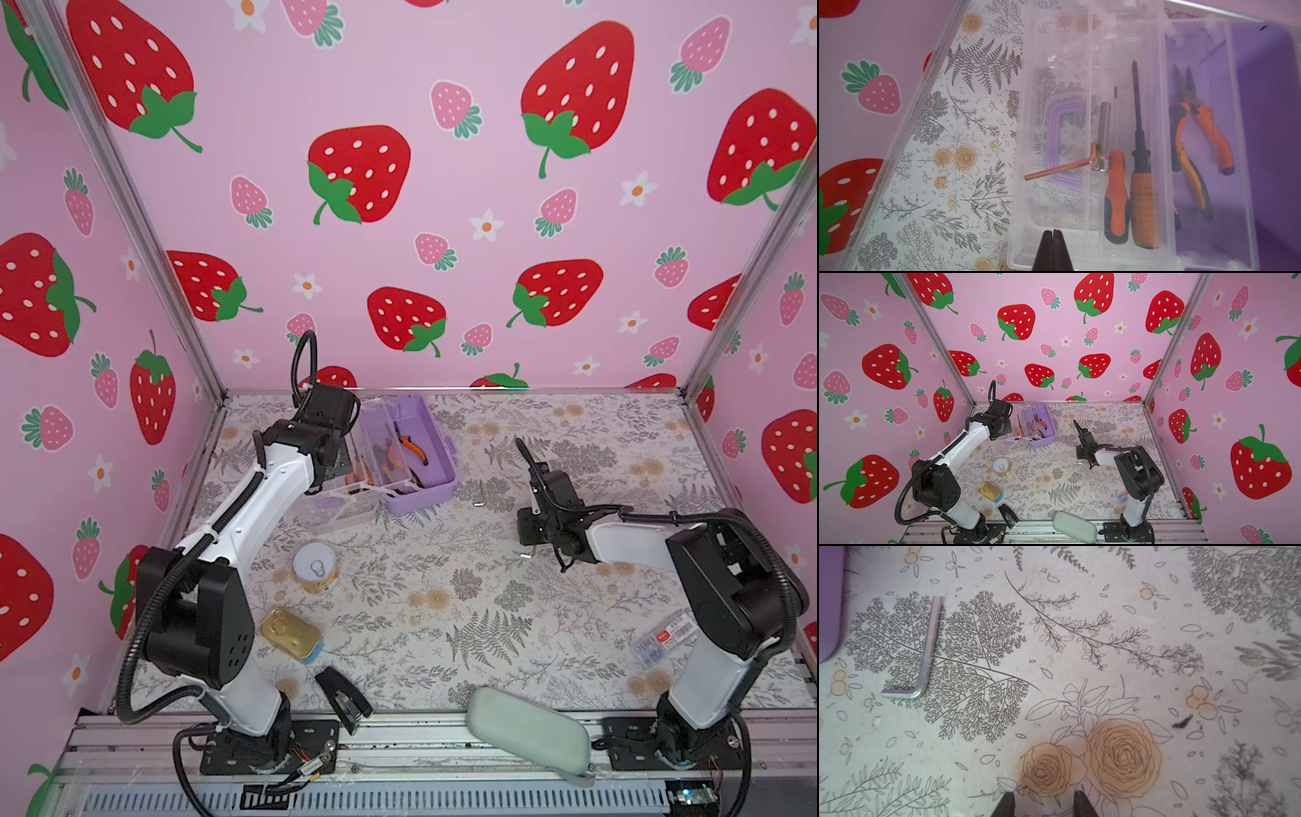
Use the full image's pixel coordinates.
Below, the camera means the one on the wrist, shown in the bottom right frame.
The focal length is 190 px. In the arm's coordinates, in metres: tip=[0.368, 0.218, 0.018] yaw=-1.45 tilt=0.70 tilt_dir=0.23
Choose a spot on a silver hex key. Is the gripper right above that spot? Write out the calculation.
Silver hex key: pixel (925, 654)
Where the gripper would land: (1042, 800)
Gap right in the image ~ -0.071 m
Gap up in the image ~ 0.078 m
Image right, in the arm's axes = (cos(yaw), sin(yaw)) = (cos(-1.45), sin(-1.45)) = (0.121, -0.993)
Image up, in the arm's axes = (-sin(yaw), cos(yaw)) = (0.993, 0.121)
Move = gap right * image right + gap up * image up = -0.071 * (0.121, -0.993) + 0.078 * (0.993, 0.121) = (0.069, 0.080) m
New position = tip + move = (0.368, 0.218) + (0.069, 0.080) = (0.437, 0.298) m
Distance to move = sqrt(0.069**2 + 0.080**2) = 0.106 m
Lined up (within 0.02 m)? 0.106 >= 0.02, so no
